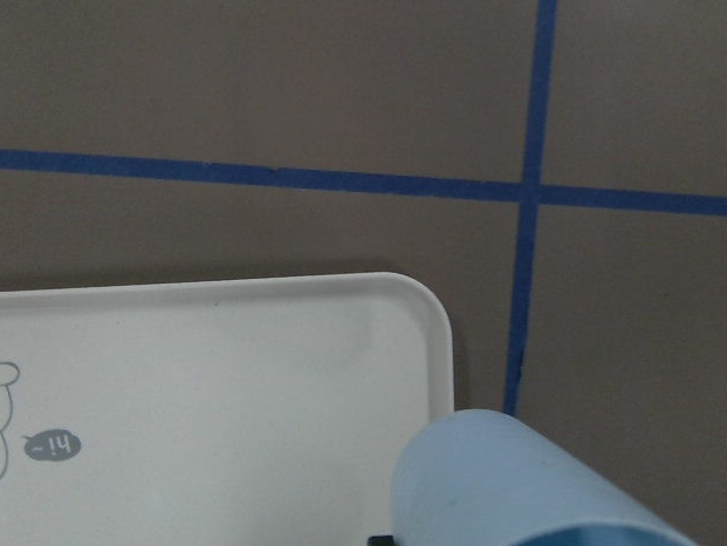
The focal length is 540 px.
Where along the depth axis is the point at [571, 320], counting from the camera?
28.6 cm
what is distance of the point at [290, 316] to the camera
27.5 cm
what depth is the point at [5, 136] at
27.0 cm
